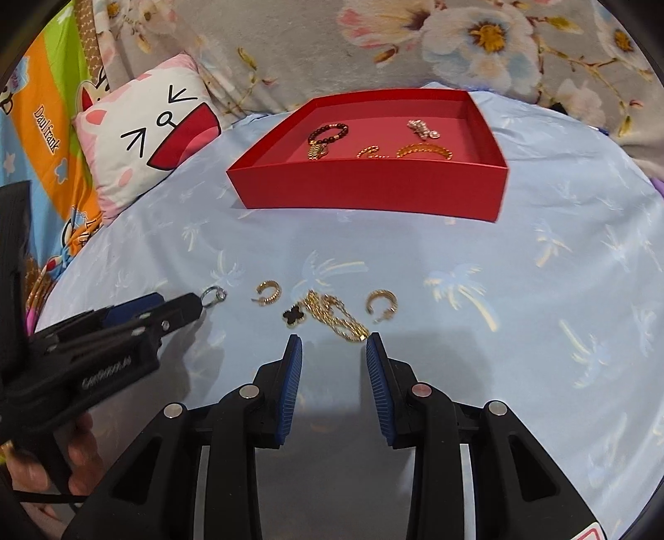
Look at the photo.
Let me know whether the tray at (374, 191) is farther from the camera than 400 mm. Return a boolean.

False

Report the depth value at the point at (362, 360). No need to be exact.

The distance from the camera to the point at (362, 360) is 128 mm.

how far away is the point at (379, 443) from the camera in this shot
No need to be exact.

Relative to the camera, the point at (379, 443) sits at a depth of 99 mm.

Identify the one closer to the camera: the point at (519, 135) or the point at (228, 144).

Of the point at (519, 135) and the point at (228, 144), the shallower in depth is the point at (519, 135).

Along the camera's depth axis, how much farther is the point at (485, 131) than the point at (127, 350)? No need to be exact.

The distance from the camera to the point at (485, 131) exceeds that to the point at (127, 350) by 105 mm.

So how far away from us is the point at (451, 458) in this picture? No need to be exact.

The distance between the lens and the point at (451, 458) is 46 mm.

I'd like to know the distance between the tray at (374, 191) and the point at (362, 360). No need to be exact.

The 3D distance between the tray at (374, 191) and the point at (362, 360) comes to 126 mm.

